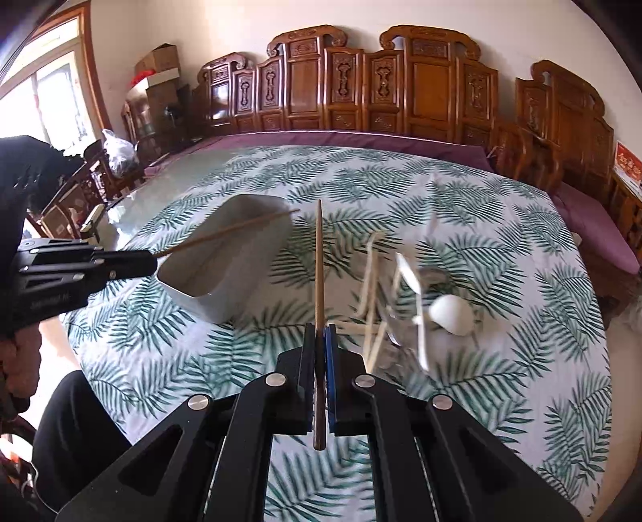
The range from the camera to pixel (x=362, y=213) is forty-one centimetres.
The direct distance between pixel (x=219, y=118) and pixel (x=498, y=394) works out to two hundred four centimetres.
Given pixel (x=202, y=93) and pixel (x=206, y=185), the farther one from the lens is pixel (x=202, y=93).
